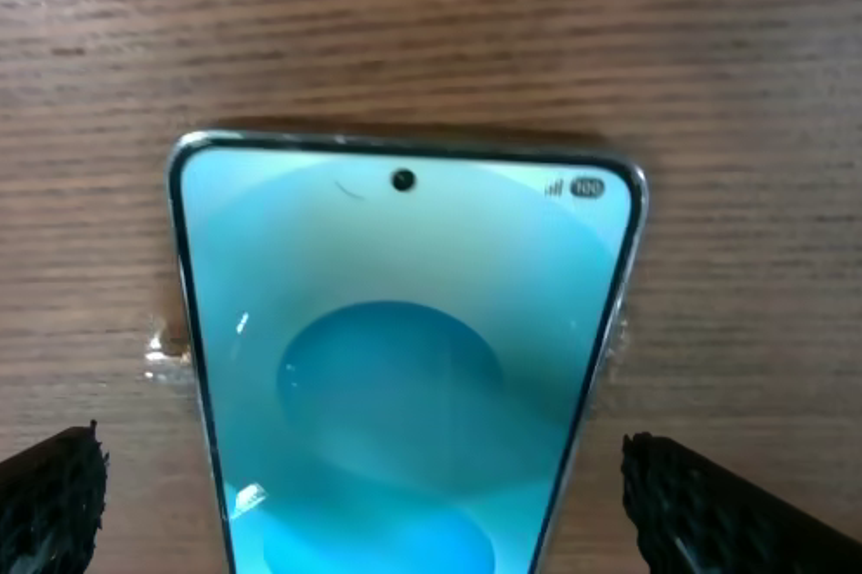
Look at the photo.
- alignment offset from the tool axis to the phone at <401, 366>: Right by 0.2 in, up by 0.5 in.
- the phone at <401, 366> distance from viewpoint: 3.9 in.
